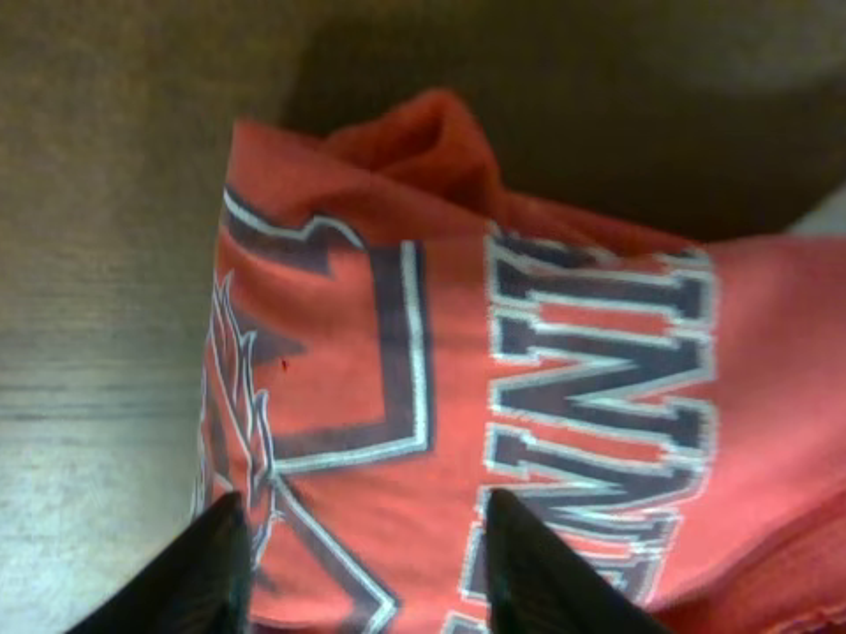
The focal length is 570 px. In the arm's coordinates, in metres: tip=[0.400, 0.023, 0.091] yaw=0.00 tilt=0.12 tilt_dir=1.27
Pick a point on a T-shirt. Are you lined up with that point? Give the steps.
T-shirt: at (478, 340)
Spot straight below the gripper: (362, 420)
Gap right in the picture ~ 0.023 m
Gap up in the picture ~ 0.021 m
Picture right, in the arm's axes = (cos(yaw), sin(yaw)) = (cos(0.00), sin(0.00)) = (1.000, 0.000)
Picture up, in the arm's axes = (-sin(yaw), cos(yaw)) = (0.000, 1.000)
Move = gap right * picture right + gap up * picture up = 0.023 * (1.000, 0.000) + 0.021 * (0.000, 1.000) = (0.023, 0.021) m
New position = tip + move = (0.400, 0.023) + (0.023, 0.021) = (0.423, 0.044) m
Length of the move = sqrt(0.023**2 + 0.021**2) = 0.031 m
Lined up (within 0.02 m)? 0.031 >= 0.02, so no
